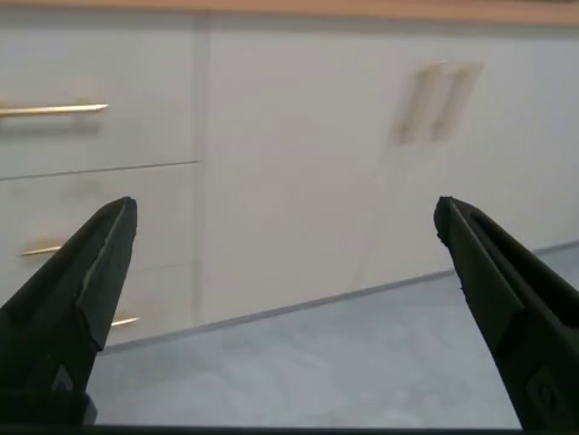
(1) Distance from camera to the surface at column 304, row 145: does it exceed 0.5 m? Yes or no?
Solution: yes
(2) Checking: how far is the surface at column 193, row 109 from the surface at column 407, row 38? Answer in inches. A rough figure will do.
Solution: 13 in
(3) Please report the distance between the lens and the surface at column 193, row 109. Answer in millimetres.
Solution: 521 mm
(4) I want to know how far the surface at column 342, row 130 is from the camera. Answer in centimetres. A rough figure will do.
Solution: 65 cm
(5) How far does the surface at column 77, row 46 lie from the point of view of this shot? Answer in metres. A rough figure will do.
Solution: 0.41 m
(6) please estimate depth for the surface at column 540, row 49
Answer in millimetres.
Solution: 691 mm
